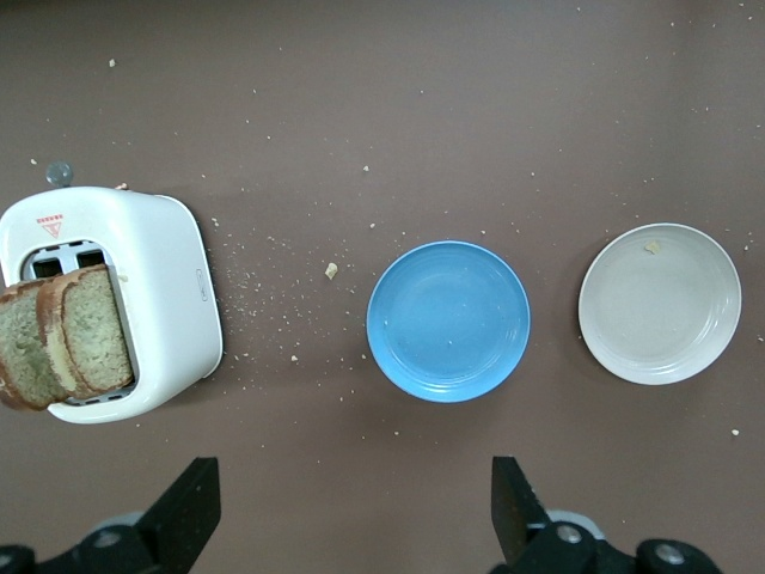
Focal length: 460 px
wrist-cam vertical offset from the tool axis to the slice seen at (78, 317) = 2.3 centimetres up
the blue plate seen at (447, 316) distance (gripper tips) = 42.2 centimetres
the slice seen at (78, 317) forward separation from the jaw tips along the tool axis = 21.3 centimetres
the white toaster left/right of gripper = left
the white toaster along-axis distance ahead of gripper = 25.8 centimetres
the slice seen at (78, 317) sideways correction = 24.1 centimetres to the left
